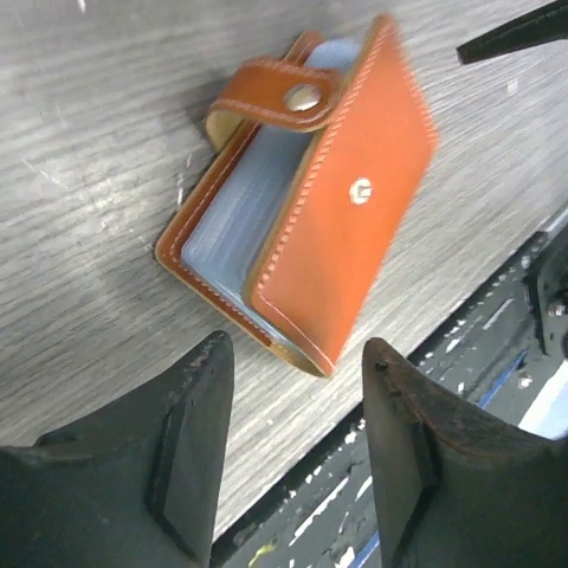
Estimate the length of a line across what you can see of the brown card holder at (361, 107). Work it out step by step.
Real span ~ 7.4 cm
Edge pixels: (206, 127), (401, 218)
Span in pixels = sqrt((401 - 206)**2 + (218 - 127)**2) = 215 px
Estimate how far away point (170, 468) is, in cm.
8.3
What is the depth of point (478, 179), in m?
0.28
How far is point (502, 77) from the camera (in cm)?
29.2
